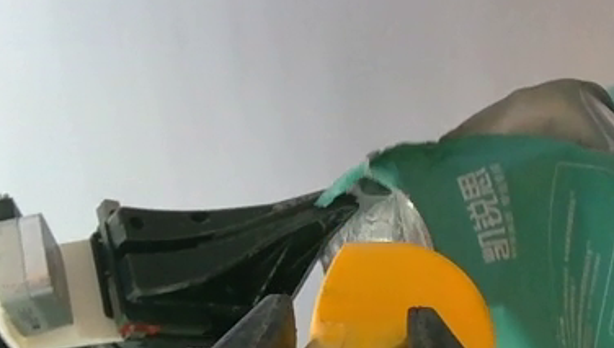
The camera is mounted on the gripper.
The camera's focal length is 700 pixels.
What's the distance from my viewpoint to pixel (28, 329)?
About 0.33 meters.

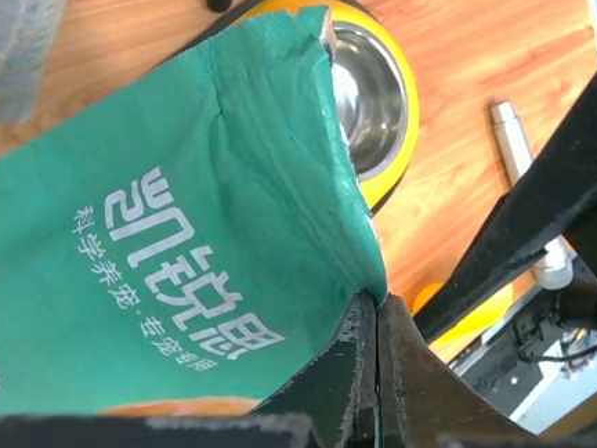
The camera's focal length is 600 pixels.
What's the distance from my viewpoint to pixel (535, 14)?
About 0.70 meters.

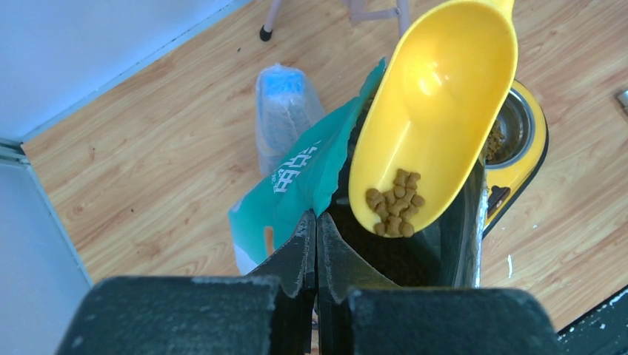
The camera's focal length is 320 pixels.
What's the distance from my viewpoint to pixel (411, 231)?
About 0.17 meters.

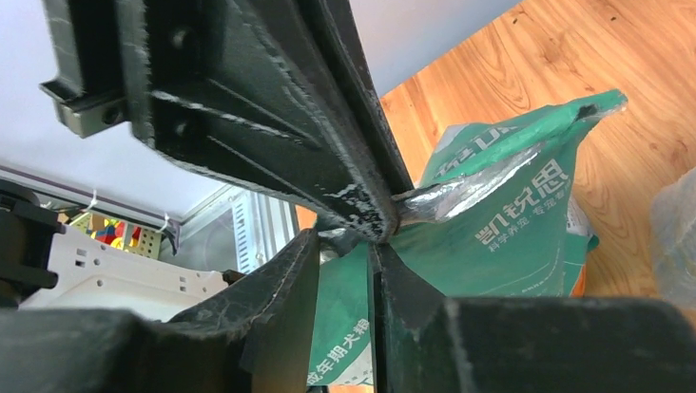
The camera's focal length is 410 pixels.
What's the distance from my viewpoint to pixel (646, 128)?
About 0.40 meters.

